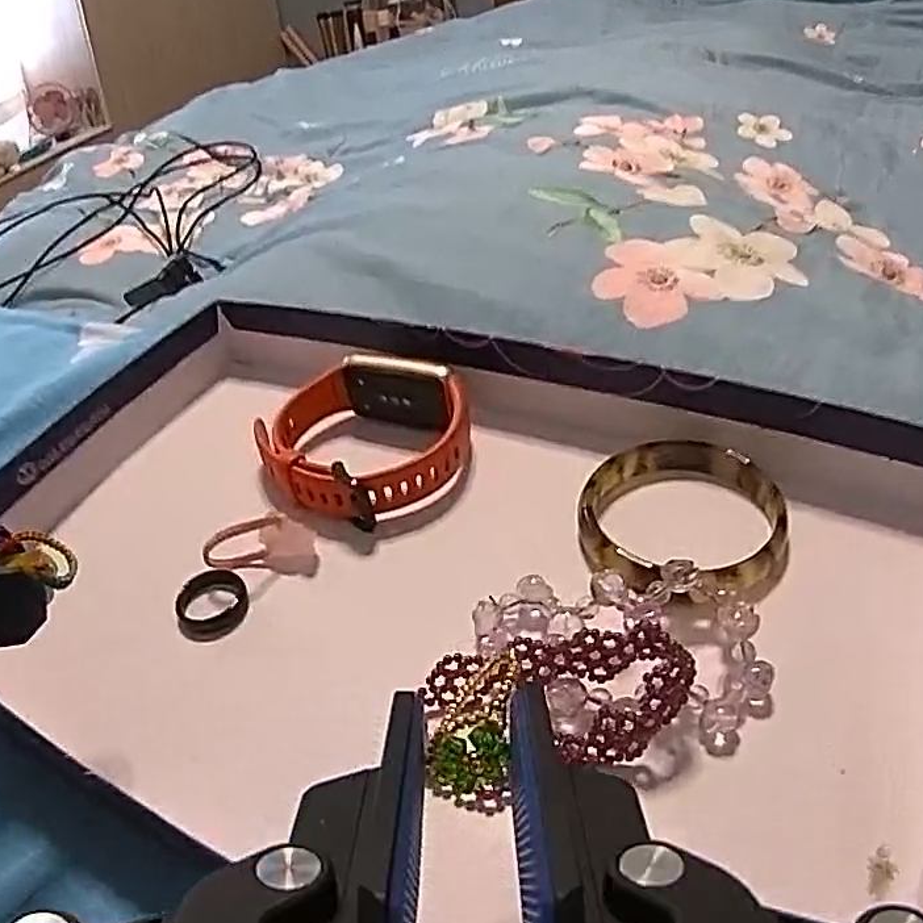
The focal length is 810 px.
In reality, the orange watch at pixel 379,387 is sixty-eight millimetres wide.
